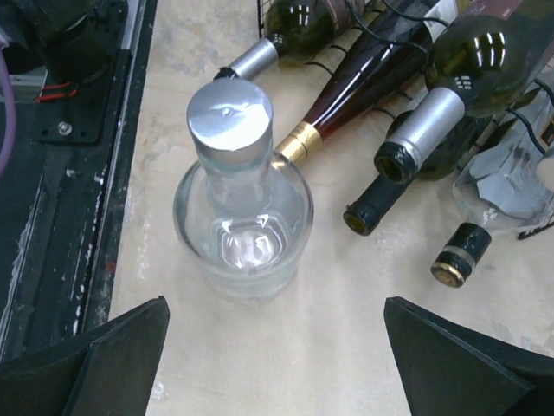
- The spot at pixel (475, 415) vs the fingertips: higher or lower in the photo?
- Lower
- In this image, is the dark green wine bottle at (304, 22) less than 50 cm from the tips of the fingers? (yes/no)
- Yes
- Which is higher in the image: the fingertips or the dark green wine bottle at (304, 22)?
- The dark green wine bottle at (304, 22)
